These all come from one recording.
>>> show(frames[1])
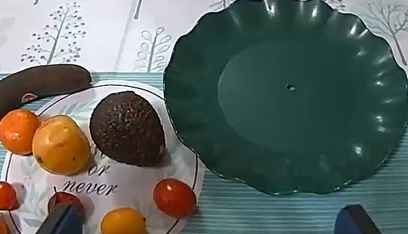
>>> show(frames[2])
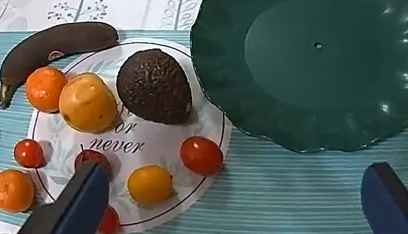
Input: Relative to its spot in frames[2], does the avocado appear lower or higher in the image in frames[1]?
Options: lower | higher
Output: lower
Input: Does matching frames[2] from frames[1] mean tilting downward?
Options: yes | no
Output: yes
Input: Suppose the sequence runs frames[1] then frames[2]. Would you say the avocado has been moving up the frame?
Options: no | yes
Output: yes
